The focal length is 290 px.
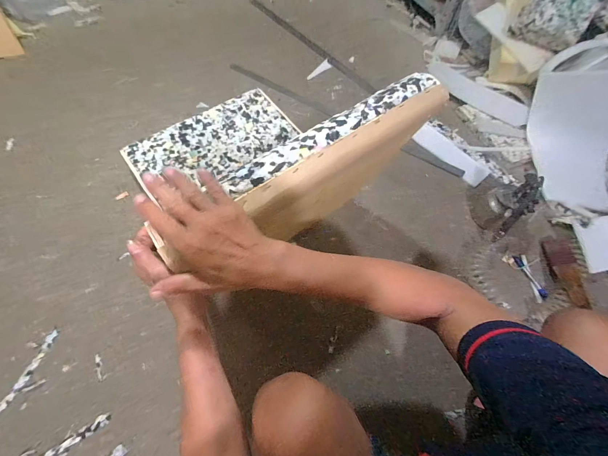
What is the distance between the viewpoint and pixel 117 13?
1409 mm

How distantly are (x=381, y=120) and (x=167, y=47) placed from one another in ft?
4.561

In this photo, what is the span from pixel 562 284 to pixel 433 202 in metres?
0.409

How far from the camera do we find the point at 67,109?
44.38 inches

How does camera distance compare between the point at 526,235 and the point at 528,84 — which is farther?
the point at 528,84

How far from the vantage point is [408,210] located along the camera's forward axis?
3.147 feet

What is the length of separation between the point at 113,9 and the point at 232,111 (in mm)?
1079

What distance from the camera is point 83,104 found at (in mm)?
1143

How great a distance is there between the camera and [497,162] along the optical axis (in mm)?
1014

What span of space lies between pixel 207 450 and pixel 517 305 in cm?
84.9

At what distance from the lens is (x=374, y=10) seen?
5.142ft

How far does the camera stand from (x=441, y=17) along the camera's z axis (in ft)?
4.285

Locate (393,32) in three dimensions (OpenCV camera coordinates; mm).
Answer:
(434, -951, 1396)

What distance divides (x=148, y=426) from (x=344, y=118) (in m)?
0.758

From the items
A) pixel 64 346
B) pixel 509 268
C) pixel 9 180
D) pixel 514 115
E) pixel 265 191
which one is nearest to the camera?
pixel 265 191

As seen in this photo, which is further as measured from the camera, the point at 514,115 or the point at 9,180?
the point at 514,115

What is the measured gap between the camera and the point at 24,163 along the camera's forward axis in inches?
38.86

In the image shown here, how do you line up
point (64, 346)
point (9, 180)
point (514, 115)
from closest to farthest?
point (64, 346), point (9, 180), point (514, 115)

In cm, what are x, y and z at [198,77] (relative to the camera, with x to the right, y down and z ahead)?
(-46.5, -66.3, 126.3)

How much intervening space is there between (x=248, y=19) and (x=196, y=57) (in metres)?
0.322

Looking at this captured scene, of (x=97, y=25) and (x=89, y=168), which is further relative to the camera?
(x=97, y=25)

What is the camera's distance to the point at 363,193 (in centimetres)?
95.5

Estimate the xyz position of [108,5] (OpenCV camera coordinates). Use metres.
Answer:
(-0.972, -1.101, 1.422)
